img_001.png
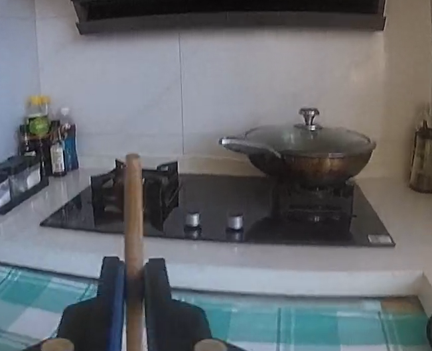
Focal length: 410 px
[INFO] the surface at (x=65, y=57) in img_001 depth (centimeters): 120
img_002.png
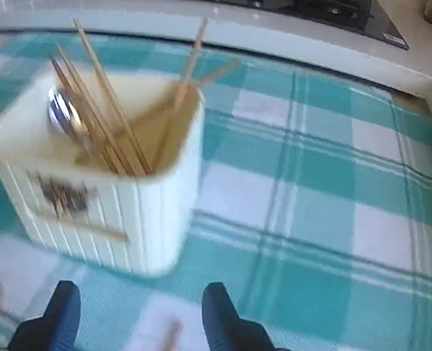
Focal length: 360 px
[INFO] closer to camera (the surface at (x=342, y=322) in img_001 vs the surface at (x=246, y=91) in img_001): surface at (x=342, y=322) in img_001
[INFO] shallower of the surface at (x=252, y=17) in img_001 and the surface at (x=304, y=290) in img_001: surface at (x=304, y=290) in img_001
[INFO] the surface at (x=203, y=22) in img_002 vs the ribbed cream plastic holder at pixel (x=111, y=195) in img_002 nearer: ribbed cream plastic holder at pixel (x=111, y=195) in img_002
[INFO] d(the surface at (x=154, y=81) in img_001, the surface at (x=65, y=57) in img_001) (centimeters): 30
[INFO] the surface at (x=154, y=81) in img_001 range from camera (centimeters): 120
